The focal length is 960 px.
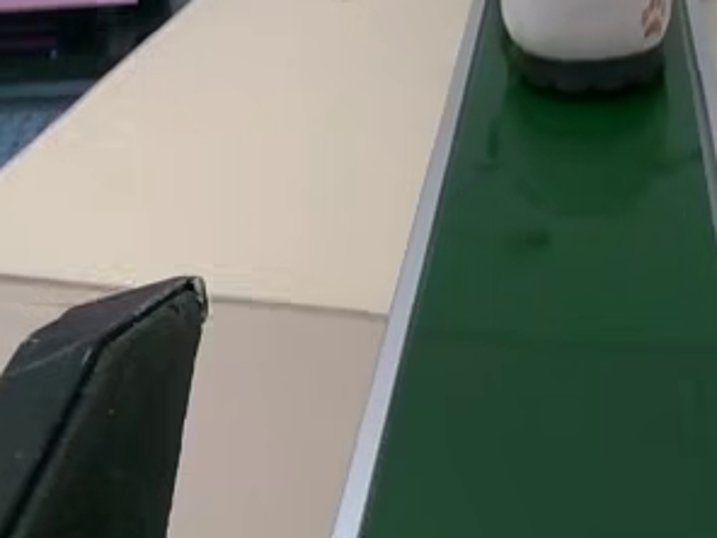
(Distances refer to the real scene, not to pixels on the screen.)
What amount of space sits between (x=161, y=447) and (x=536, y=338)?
152 millimetres

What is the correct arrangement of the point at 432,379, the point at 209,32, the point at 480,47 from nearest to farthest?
the point at 432,379 < the point at 480,47 < the point at 209,32

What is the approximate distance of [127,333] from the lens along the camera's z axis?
84 mm

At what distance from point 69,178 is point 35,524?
42.7 centimetres

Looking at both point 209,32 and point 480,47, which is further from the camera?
point 209,32

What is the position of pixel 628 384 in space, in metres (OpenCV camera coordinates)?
(0.061, 0.026, 0.211)

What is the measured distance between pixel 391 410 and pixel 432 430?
0.011 metres

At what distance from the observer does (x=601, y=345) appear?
0.223 meters

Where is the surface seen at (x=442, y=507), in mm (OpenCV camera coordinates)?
(17, 48, 189)

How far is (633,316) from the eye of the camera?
0.230m

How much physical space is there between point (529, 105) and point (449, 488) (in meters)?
0.175

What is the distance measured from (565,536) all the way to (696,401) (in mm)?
48

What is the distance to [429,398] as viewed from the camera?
215mm

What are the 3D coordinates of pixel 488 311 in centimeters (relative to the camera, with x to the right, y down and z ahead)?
(3.3, 1.1, 23.9)

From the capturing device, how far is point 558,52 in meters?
0.325

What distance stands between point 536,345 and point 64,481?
0.169 meters

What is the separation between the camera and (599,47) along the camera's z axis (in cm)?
31.9

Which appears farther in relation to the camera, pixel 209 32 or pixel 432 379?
pixel 209 32

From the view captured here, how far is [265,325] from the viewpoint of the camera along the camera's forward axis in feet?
1.179

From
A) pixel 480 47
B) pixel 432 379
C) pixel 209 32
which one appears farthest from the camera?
pixel 209 32

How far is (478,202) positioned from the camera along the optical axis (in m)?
0.282

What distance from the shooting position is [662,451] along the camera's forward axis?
0.634ft
